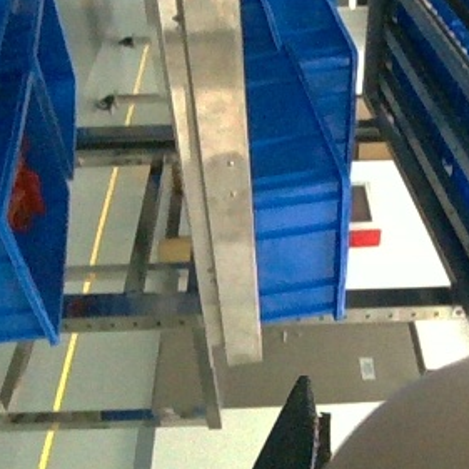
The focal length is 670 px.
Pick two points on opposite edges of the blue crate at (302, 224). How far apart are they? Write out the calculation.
True size ≈ 50.4 cm
Endpoints: (292, 57), (308, 316)
Apparent size = √((308 - 292)² + (316 - 57)²) = 259 px
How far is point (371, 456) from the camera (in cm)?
7.6
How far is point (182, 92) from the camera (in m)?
0.85
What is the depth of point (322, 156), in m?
1.08
